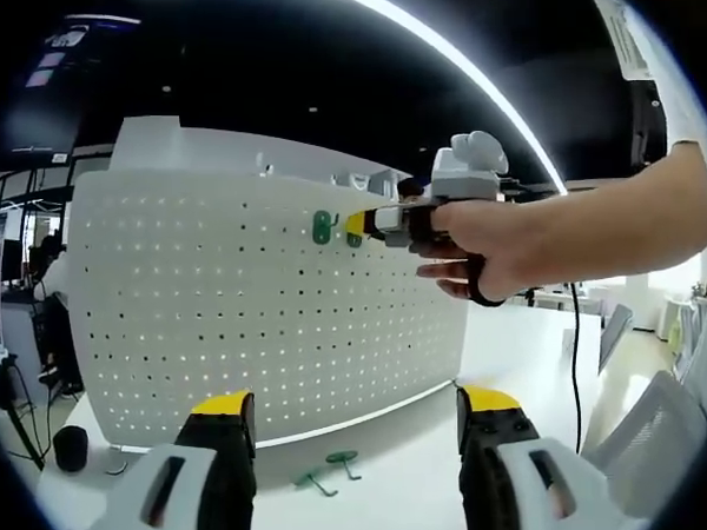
Camera distance of the table near [409, 484]?
=> 0.215 metres.
Quick one: the spot at [460, 178] or the spot at [433, 145], which is farther out from the camera?
=> The spot at [433, 145].
Okay, the spot at [259, 349] versus the spot at [513, 165]: which one's closer to the camera?
=> The spot at [259, 349].
What's the depth to the spot at [243, 338]?
=> 0.271 metres.
Compared to the spot at [335, 487], how much farther from the lens is the spot at [450, 366]?
=> 0.295 metres.
